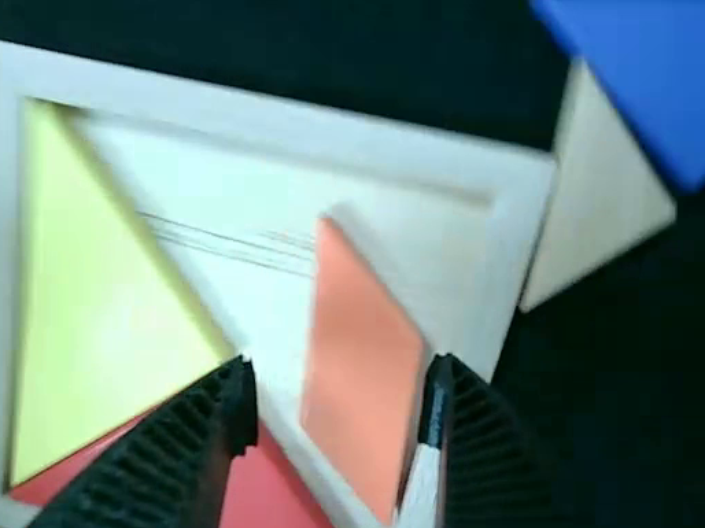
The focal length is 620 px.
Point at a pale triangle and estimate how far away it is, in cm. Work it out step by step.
Position in the image: (600, 205)
Opposite edges: (555, 186), (674, 211)
Span in the image = sqrt((674 - 555)^2 + (211 - 186)^2) = 122 px
True span: about 2.4 cm
Distance from the camera = focal length * true span / span in the image = 620 * 2.4 / 122 = 12.2 cm
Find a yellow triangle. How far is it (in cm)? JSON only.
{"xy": [99, 314], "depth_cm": 15.4}
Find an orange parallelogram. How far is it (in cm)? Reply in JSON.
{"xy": [358, 360], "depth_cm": 14.8}
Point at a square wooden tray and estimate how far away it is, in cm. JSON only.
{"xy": [269, 120], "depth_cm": 13.4}
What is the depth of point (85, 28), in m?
0.138
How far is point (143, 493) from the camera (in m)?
0.092
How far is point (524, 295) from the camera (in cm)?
13.7
